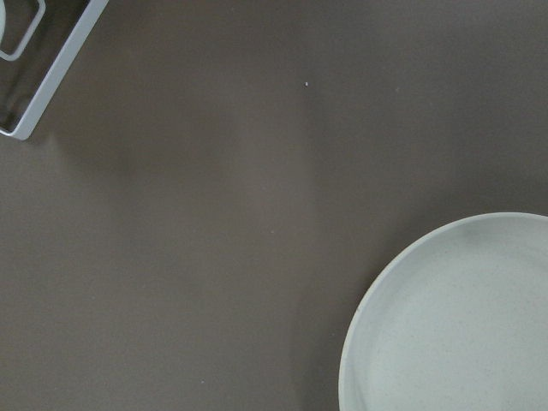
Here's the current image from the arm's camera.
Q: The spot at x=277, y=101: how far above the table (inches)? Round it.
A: roughly 0 inches
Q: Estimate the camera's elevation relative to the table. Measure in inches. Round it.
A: roughly 10 inches
